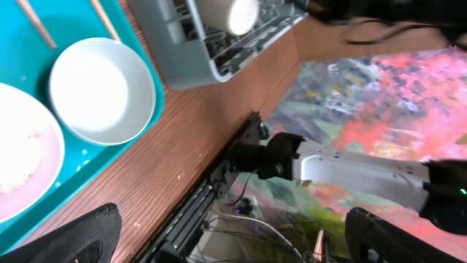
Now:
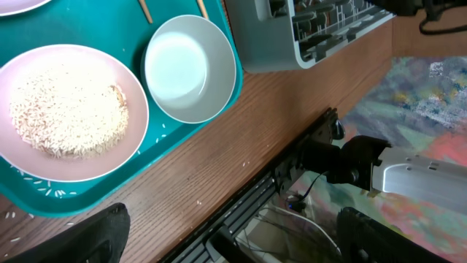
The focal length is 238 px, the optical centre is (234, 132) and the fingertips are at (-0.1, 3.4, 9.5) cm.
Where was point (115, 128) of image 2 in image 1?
[25, 163]
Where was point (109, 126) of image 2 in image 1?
[17, 162]
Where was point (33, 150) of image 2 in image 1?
out of view
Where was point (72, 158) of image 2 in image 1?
out of view
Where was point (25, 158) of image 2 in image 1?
out of view
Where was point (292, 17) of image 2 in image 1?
[204, 39]
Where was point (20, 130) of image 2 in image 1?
out of view
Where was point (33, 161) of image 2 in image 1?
out of view
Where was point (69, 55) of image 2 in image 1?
out of view
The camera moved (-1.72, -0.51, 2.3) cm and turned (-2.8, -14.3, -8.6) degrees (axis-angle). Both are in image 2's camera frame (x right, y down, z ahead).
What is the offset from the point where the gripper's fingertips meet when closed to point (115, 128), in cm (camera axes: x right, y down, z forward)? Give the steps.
Same point in image 1: (25, 163)
Lens distortion: small
Without the rotation = (25, 163) rotated by (2.8, 14.3, 8.6) degrees = (112, 125)
Parallax in x = 112 - 115 = -3 px, too small to triangulate
Estimated depth ~ 25.4 cm
Right of the camera = (x - centre x) * depth / focal length = (115 - 234) * 25.4 / 238 = -12.7 cm
Down from the camera = (y - centre y) * depth / focal length = (128 - 132) * 25.4 / 238 = -0.4 cm
From the fingertips = (right, down, depth) - fingertips = (-12.7, -0.4, 25.4) - (-0.1, 3.4, 9.5) = (-12.6, -3.8, 15.9) cm
Between the fingers? no
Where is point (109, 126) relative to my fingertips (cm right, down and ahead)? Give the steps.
Same point in image 1: (17, 162)
Lens distortion: small
Without the rotation = (17, 162) rotated by (2.8, 14.3, 8.6) degrees = (106, 123)
Parallax in x = 106 - 109 = -3 px, too small to triangulate
Estimated depth ~ 25.0 cm
Right of the camera ~ -13.3 cm
Down from the camera ~ -0.6 cm
From the fingertips = (right, down, depth) - fingertips = (-13.3, -0.6, 25.0) - (-0.1, 3.4, 9.5) = (-13.2, -4.0, 15.5) cm
Between the fingers? no
